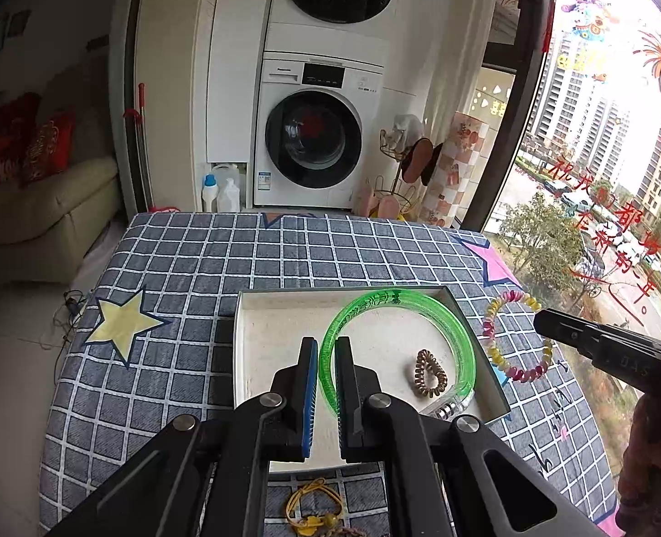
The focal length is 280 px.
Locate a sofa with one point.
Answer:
[27,217]

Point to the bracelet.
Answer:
(499,358)

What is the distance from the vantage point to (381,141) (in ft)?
4.457

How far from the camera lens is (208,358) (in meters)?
0.285

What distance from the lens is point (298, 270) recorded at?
420mm

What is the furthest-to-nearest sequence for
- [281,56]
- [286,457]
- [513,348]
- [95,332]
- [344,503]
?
[281,56] > [513,348] > [95,332] > [344,503] > [286,457]

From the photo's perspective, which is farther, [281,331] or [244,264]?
[244,264]

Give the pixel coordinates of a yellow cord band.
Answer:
(312, 506)

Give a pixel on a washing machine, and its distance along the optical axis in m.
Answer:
(314, 135), 1.230 m

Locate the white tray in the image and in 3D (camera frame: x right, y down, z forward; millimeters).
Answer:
[250,326], at (-96, 70, 326)

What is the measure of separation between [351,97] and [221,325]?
129.3 centimetres

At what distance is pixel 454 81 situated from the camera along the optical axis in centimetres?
105.4

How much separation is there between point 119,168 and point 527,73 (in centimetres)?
183.8

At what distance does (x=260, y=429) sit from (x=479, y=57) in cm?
152.8

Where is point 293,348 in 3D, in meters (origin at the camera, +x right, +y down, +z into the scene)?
(-0.042, 0.092, 0.313)

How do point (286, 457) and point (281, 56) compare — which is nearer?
point (286, 457)

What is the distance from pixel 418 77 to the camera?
1215 millimetres

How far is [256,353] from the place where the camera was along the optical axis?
301 mm

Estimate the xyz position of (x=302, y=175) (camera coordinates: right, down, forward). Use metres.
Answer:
(-0.142, -0.469, 1.360)

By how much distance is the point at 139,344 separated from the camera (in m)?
0.274

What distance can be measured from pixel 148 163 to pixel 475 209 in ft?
4.948

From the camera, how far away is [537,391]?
11.84 inches

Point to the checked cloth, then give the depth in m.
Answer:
(177,281), 0.361 m
